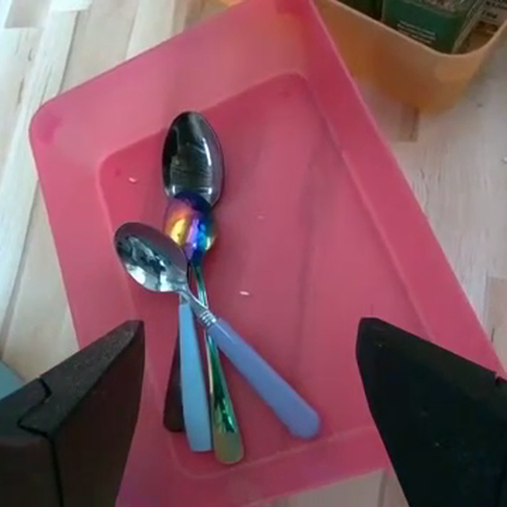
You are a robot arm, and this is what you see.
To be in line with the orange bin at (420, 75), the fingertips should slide 10.6 cm right.
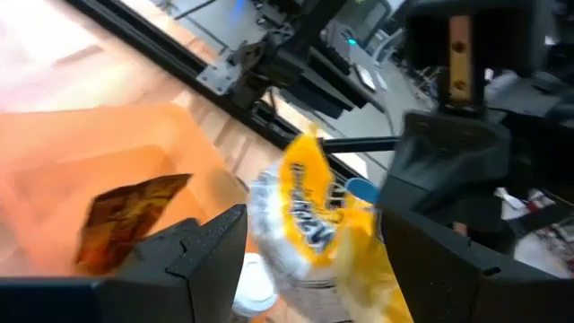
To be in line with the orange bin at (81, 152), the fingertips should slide 23.6 cm left.
